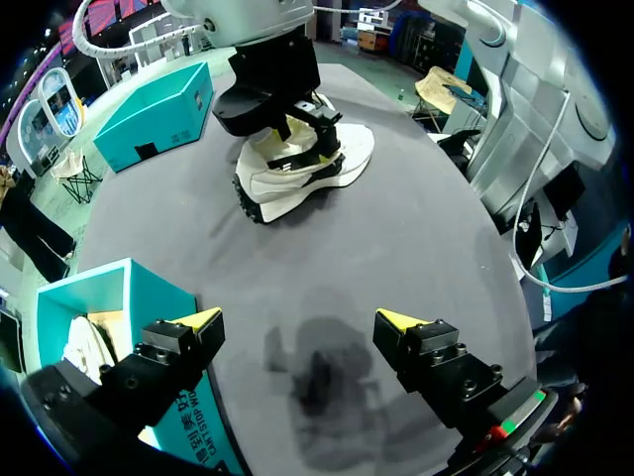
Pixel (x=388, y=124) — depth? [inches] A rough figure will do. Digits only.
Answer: 19
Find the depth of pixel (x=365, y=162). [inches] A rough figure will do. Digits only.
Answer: 15
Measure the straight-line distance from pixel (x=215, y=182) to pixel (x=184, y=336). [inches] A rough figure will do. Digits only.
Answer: 14
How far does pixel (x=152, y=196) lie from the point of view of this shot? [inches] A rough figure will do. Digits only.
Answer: 14
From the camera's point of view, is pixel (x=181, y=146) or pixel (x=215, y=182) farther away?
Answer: pixel (x=181, y=146)
